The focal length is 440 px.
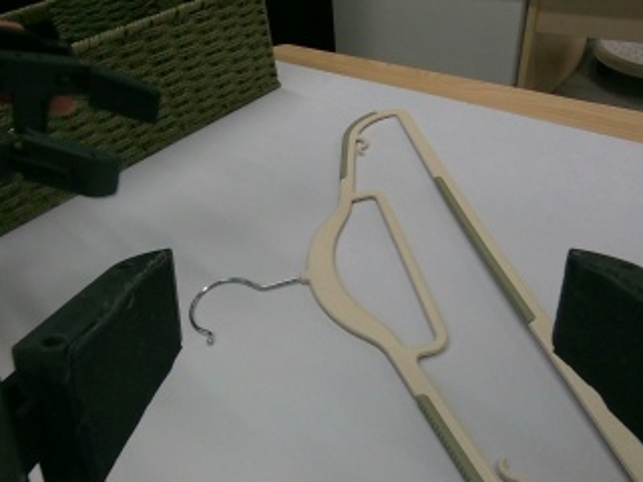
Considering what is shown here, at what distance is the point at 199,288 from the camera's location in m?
0.30

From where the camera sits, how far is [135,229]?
0.36 metres

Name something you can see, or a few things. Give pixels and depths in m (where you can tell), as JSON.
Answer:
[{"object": "white desk", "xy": [205, 211], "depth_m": 0.369}, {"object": "cream hanger", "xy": [408, 292]}, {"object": "woven basket", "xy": [143, 75]}]

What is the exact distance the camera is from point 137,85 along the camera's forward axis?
265 mm

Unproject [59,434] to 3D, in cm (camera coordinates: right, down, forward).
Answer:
(-3.7, 2.7, 6.1)

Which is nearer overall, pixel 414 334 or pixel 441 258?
pixel 414 334

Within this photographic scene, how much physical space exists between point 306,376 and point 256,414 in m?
0.03

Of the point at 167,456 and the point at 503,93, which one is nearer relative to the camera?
the point at 167,456

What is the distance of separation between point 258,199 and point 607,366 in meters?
0.32

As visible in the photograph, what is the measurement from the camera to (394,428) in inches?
8.37

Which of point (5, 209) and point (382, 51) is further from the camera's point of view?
point (382, 51)

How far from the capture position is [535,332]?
236 millimetres

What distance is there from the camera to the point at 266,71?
51.5cm

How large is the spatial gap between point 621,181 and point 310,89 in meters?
0.34

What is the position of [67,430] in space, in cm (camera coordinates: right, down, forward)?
(-3.6, 2.7, 6.1)

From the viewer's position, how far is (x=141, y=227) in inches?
14.42

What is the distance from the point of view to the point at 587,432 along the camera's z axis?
0.20m

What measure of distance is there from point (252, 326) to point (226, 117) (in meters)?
0.30
